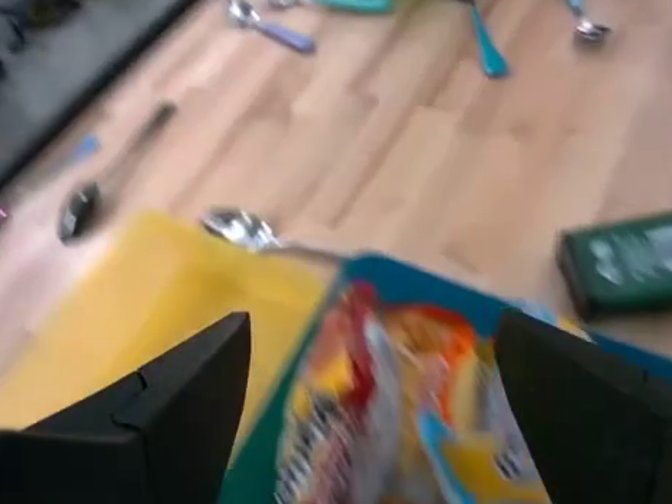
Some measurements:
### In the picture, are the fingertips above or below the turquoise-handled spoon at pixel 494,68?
below

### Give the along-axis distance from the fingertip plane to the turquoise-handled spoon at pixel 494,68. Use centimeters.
38.6 cm

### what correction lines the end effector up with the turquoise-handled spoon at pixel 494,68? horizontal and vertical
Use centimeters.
right 14.7 cm and up 6.4 cm

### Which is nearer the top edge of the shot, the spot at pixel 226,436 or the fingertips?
the fingertips

